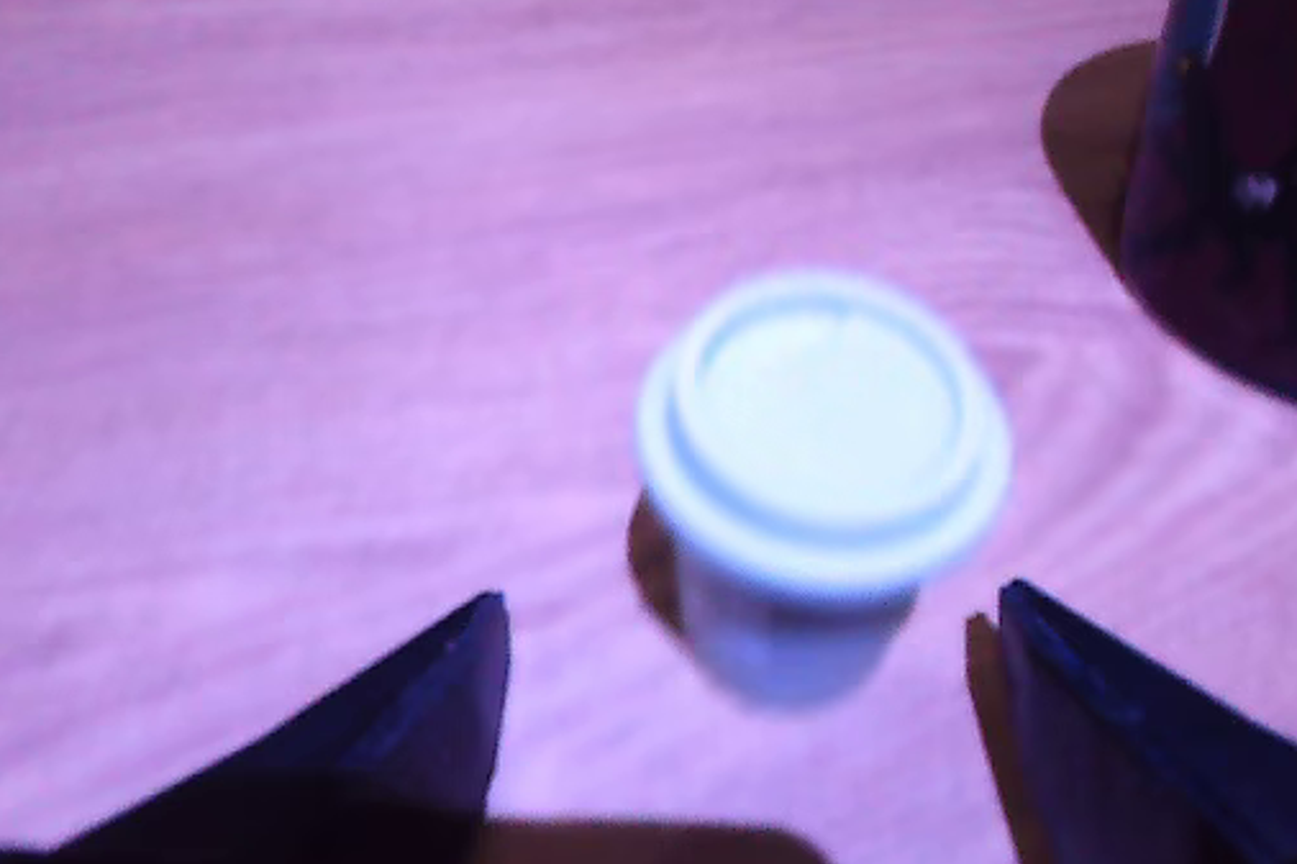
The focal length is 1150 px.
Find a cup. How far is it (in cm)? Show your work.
Position in the image: (824, 434)
Opposite edges: (659, 357), (924, 579)
Size in pixels = √((924 − 659)² + (579 − 357)²) = 346 px
Physical size ≈ 3.4 cm
Distance = focal length × physical size ÷ size in pixels = 1150 × 3.4 ÷ 346 = 11.3 cm
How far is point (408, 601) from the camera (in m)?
0.141
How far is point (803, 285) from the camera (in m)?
0.121
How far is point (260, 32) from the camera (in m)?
0.225
